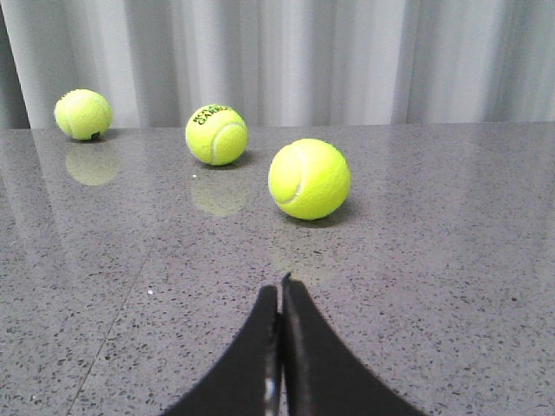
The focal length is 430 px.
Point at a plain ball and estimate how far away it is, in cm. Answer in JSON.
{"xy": [310, 178], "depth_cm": 32.2}
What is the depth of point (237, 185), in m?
0.43
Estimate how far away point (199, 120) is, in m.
0.45
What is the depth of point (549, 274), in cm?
28.6
